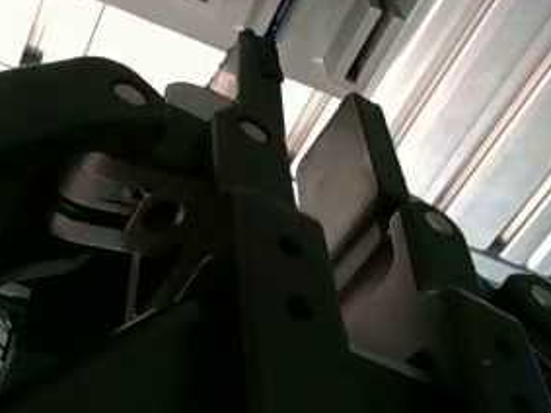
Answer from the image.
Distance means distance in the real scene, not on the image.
### how far away is the spot at (411, 143) from the spot at (291, 106)
They're about 58 mm apart.

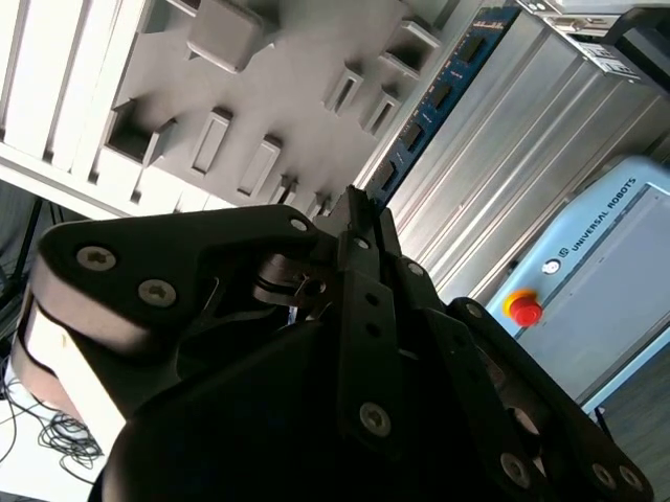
### how far away is the spot at (492, 363) from the spot at (60, 181)
They're about 411 mm apart.

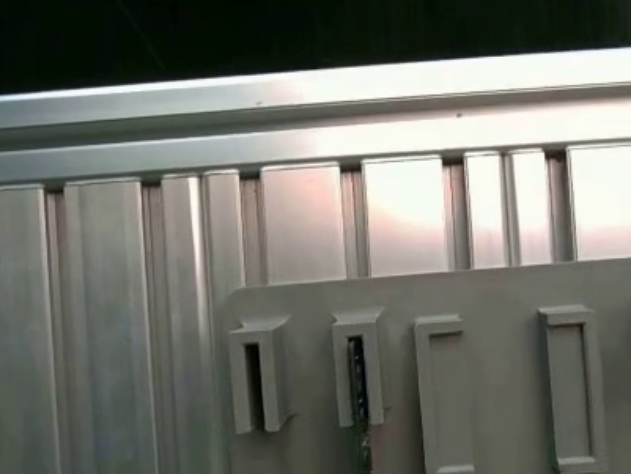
### how far away is the spot at (315, 295) from the spot at (441, 151)
They're about 74 mm apart.

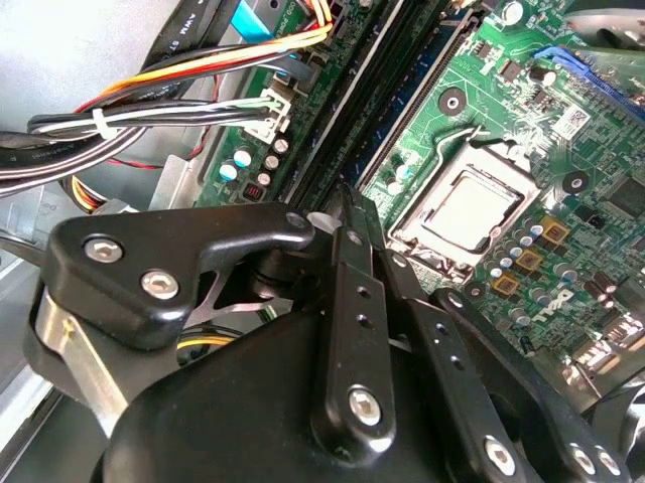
### how far away is the spot at (540, 361) from the spot at (477, 396)
They're about 205 mm apart.

